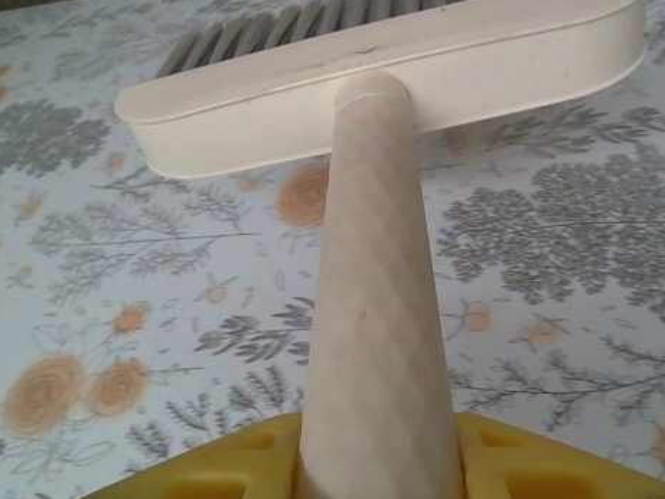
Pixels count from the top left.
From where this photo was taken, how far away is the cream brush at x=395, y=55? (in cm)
14.1 cm

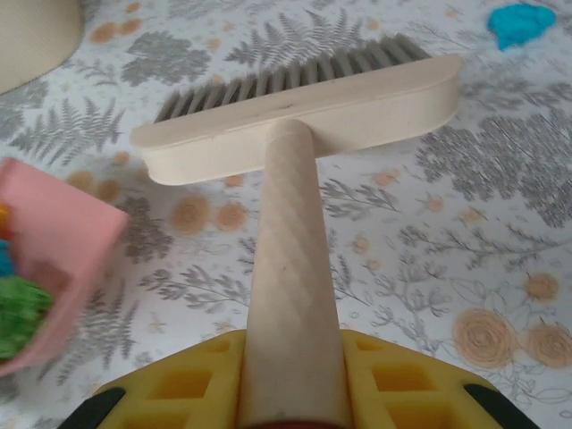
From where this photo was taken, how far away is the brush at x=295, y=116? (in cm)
14.6 cm

